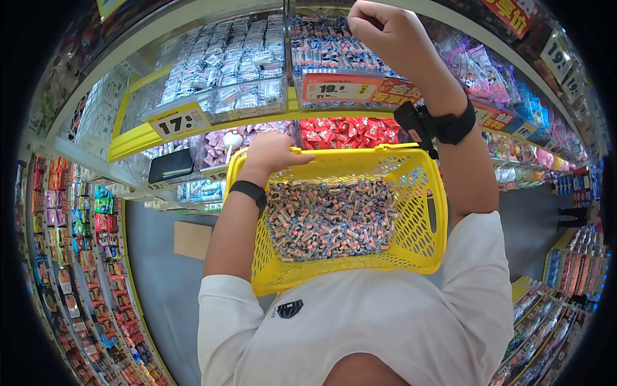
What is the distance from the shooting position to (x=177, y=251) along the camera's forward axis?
1262mm

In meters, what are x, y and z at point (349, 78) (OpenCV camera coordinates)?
(0.041, -0.148, 0.204)

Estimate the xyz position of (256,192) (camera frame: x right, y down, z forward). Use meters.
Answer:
(-0.103, -0.014, 0.331)

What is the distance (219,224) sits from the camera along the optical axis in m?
0.29

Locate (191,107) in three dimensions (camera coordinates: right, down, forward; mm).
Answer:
(-165, -124, 202)

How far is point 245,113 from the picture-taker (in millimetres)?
271

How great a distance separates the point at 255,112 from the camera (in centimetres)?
27.5

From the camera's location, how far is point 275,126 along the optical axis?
441 mm

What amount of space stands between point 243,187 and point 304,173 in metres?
0.19

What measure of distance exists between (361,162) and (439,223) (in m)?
0.24

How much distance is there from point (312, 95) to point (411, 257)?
46.8 cm

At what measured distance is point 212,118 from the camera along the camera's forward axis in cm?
26.5

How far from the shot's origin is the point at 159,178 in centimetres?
50.4

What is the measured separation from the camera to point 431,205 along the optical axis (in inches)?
17.34

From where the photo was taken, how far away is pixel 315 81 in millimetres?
205
